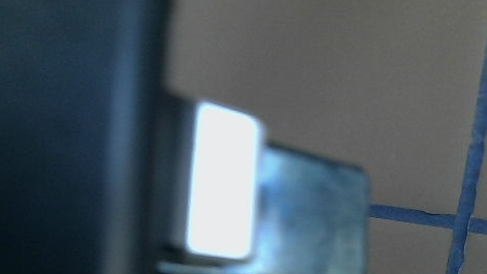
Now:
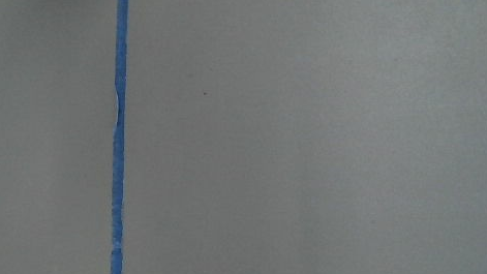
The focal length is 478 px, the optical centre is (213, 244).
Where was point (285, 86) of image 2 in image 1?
out of view
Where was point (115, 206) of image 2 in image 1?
[483, 95]
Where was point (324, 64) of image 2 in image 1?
out of view
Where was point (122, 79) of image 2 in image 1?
out of view
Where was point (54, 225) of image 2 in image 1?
[398, 110]
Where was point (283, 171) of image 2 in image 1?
out of view
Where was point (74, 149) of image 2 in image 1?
[438, 30]
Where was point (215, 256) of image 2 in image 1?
out of view
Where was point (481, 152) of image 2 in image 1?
out of view
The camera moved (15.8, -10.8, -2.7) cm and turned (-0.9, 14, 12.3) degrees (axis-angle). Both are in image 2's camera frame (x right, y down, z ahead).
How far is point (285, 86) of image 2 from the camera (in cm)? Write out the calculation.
Match in image 1: out of view, so can't triangulate
Estimated depth ≈ 38.1 cm
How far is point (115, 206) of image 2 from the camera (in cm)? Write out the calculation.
Match in image 1: (483, 95)
Lens distortion: small
Without the rotation = (483, 95) rotated by (0.9, -14, -12.3) degrees = (313, 63)
Parallax in x = 313 - 115 = 198 px
Pixels from centre = 313 - 213 = 100 px
Depth = (focal length × move right - pixels from centre × move ahead) / parallax = (478 × 15.8 - 100 × (-2.7)) / 198 = (7552.4 - (-270)) / 198 = 7822.4 / 198 = 39.5 cm
